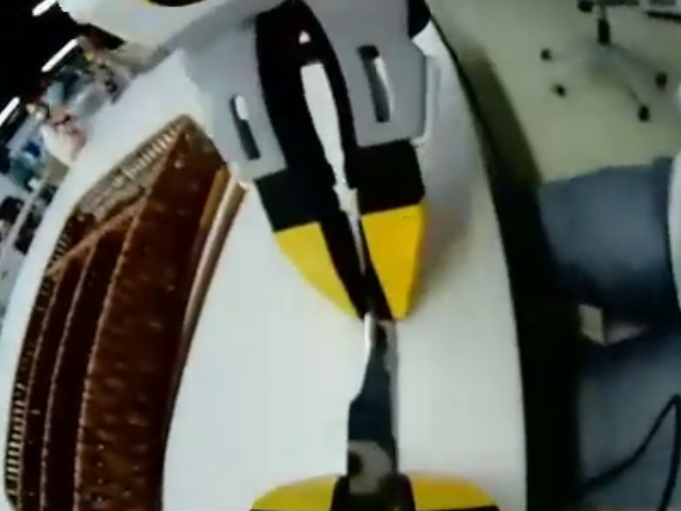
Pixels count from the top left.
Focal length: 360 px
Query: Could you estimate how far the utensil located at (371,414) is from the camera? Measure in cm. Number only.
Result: 12.6
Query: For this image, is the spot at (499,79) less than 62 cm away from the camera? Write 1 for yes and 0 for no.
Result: 0
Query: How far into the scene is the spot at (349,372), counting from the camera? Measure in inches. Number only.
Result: 5.6
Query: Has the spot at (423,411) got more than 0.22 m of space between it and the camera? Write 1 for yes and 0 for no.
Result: 0
